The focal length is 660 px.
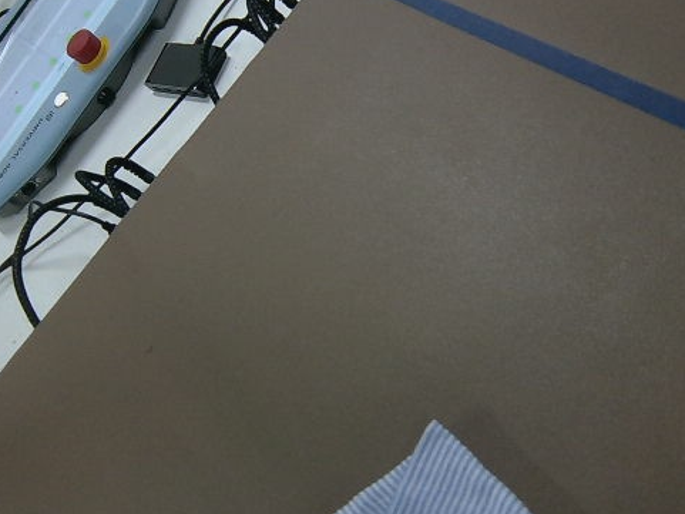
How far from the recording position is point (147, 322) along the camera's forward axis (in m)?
0.332

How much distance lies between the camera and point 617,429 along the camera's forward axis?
210mm

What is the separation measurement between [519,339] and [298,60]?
197mm

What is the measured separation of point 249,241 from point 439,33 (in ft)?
0.442

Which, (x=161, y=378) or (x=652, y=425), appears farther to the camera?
(x=161, y=378)

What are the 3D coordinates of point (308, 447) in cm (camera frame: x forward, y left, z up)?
(26.3, 1.3, -7.5)

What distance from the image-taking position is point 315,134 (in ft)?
1.061

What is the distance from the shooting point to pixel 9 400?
1.183 ft

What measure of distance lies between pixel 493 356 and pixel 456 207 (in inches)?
2.54

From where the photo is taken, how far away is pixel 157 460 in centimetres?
29.7

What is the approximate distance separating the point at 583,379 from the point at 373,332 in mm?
83

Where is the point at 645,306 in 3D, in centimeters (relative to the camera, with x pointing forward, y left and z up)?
(21.9, -10.2, -1.7)

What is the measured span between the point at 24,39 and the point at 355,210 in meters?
0.544

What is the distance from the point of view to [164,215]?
355 mm

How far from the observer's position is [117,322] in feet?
1.123

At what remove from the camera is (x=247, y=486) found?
0.885 ft

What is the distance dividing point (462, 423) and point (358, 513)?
4.8cm

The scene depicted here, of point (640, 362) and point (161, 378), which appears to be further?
point (161, 378)

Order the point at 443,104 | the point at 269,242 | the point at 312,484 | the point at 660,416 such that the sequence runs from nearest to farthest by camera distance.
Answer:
the point at 660,416 → the point at 312,484 → the point at 443,104 → the point at 269,242

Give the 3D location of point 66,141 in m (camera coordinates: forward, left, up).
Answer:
(0.617, 0.257, 0.108)

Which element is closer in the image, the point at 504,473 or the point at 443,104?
the point at 504,473

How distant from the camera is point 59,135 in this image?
0.579 m

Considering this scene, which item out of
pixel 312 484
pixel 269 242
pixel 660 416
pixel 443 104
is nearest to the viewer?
pixel 660 416
